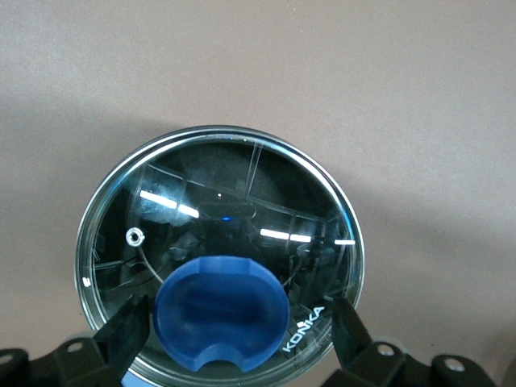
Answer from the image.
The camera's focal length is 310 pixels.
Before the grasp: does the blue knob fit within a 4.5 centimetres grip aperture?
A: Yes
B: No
B: No
